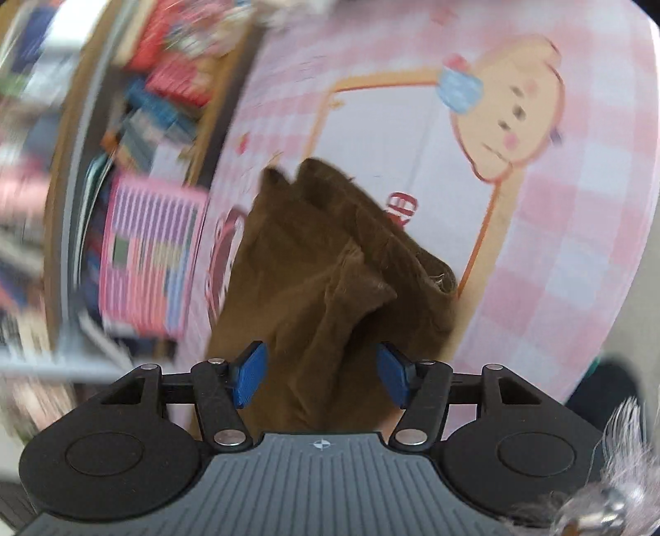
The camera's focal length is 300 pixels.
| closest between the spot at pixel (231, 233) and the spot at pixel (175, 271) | spot at pixel (231, 233) |
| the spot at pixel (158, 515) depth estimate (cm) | 3.3 |
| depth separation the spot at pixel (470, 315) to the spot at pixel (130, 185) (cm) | 36.2 |
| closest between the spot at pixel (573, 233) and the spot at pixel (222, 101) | spot at pixel (573, 233) |
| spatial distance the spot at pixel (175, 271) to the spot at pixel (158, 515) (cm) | 59.9 |
